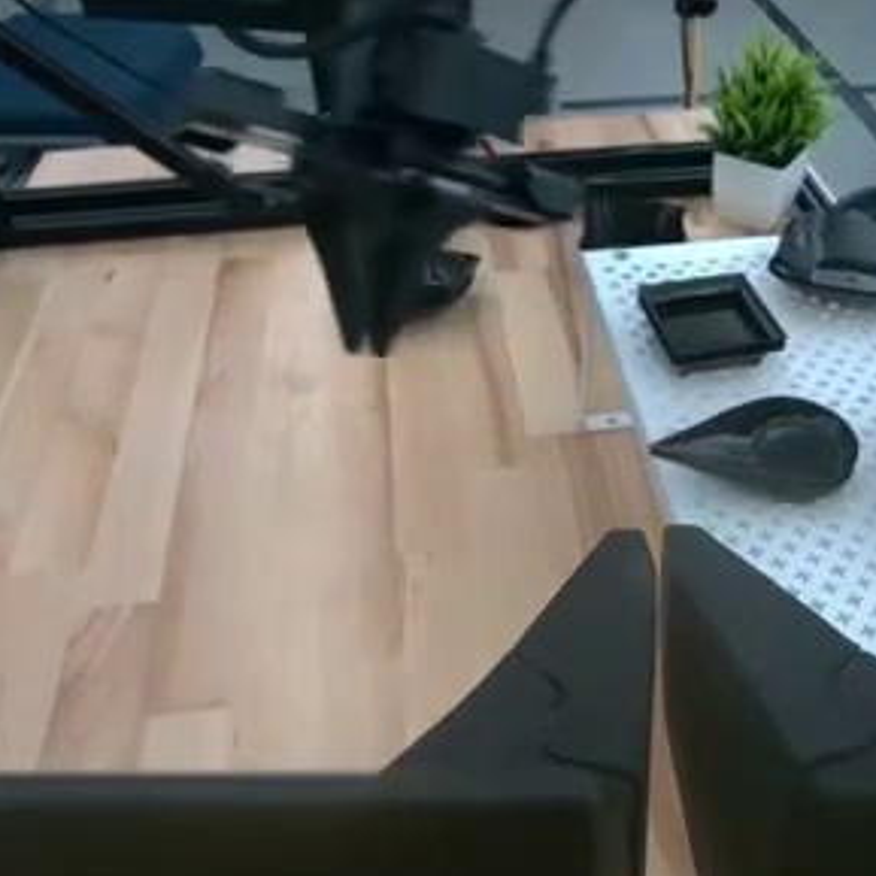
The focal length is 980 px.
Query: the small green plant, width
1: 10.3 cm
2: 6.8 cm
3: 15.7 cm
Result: 1
